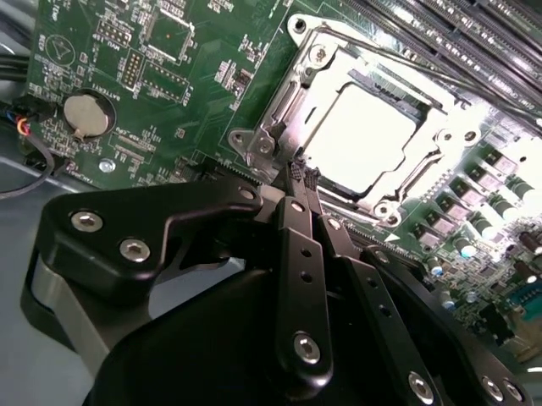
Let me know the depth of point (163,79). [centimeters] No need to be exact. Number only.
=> 15
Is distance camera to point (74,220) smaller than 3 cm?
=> No.
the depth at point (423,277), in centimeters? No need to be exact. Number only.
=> 19
